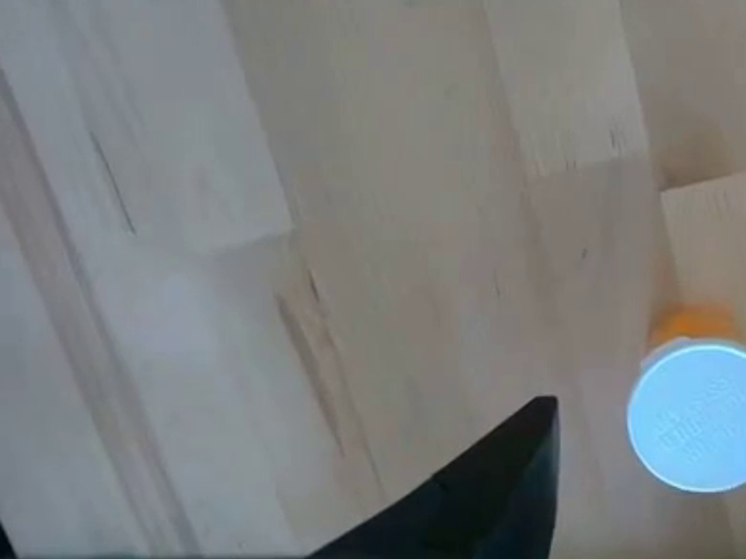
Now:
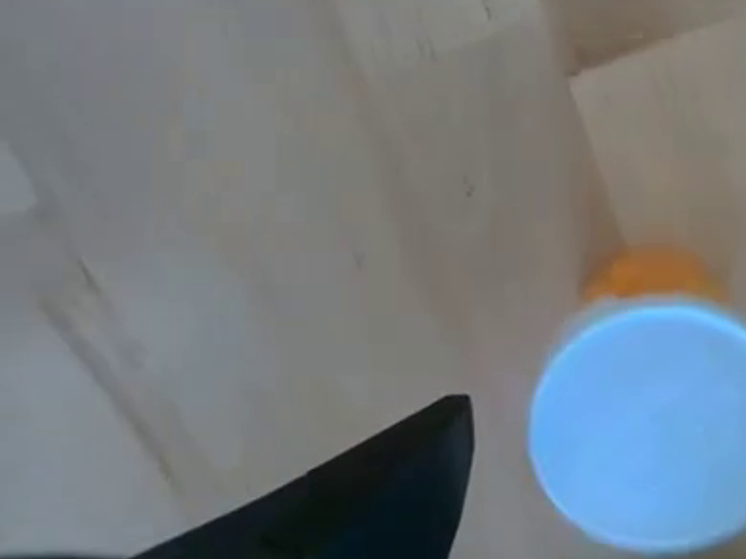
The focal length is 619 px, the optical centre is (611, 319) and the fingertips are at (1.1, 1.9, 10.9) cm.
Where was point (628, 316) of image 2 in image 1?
[690, 349]
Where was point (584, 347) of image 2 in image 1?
[664, 367]
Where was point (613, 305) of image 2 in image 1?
[683, 341]
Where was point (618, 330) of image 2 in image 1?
[686, 358]
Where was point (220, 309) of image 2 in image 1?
[402, 322]
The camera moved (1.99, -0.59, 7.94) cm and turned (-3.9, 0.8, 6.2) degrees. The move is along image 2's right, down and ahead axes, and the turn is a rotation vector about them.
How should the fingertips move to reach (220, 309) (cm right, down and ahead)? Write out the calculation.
In image 1: (402, 322)
Lens distortion: small
Corrected for the turn = (402, 322) rotated by (3.9, -0.8, -6.2) degrees = (391, 303)
Disparity in x = 391 - 220 = 171 px
Pixels from centre = 391 - 611 = -220 px
Depth = (focal length · move right - pixels from centre · move ahead) / disparity = (619 · 1.99 - (-220) · 7.94) / 171 = (1231.81 - (-1746.8)) / 171 = 2978.61 / 171 = 17.4 cm
Right of the camera = (x - centre x) · depth / focal length = (220 - 611) · 17.4 / 619 = -11.0 cm
Down from the camera = (y - centre y) · depth / focal length = (309 - 319) · 17.4 / 619 = -0.3 cm
Offset = (right, down, depth) - fingertips = (-11.0, -0.3, 17.4) - (1.1, 1.9, 10.9) = (-12.1, -2.2, 6.5) cm
Between the fingers? no
